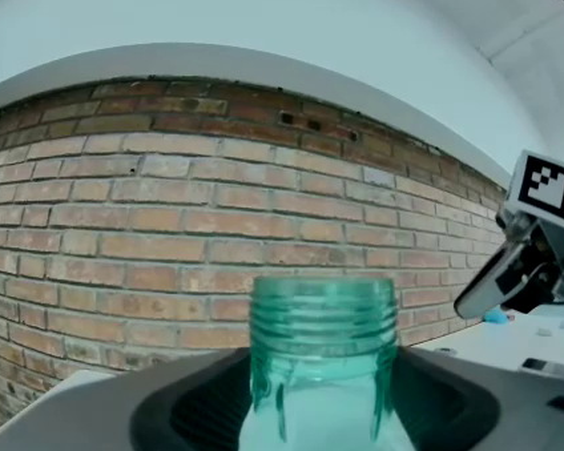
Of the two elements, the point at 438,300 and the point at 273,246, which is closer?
the point at 273,246

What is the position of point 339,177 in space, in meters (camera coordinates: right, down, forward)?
(0.148, -0.129, 0.509)

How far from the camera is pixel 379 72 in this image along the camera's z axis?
0.43m

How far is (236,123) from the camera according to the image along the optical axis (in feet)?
1.59

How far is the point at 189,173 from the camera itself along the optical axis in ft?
1.45

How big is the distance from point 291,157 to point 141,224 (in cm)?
36.9

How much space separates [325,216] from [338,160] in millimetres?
166

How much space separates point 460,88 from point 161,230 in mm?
1147

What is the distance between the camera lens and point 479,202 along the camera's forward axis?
639 mm

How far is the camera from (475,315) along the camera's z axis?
13.2 cm

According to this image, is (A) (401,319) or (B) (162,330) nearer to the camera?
(B) (162,330)

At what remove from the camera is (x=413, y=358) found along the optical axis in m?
0.06

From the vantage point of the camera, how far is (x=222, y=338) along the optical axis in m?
0.38

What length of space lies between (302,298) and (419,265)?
0.61 metres

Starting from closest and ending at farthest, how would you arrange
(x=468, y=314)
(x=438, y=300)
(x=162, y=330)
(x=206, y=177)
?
(x=468, y=314), (x=162, y=330), (x=206, y=177), (x=438, y=300)

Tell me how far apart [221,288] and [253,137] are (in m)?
0.35

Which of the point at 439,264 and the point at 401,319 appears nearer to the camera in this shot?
the point at 401,319

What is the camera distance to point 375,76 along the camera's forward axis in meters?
0.43

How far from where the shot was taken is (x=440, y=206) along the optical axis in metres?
0.57

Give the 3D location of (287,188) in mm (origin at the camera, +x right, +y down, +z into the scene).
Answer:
(13, -88, 476)

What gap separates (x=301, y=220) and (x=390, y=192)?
29.4cm

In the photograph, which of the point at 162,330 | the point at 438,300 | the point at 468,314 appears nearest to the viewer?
the point at 468,314

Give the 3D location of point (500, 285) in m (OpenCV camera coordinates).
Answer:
(0.203, 0.051, 0.114)
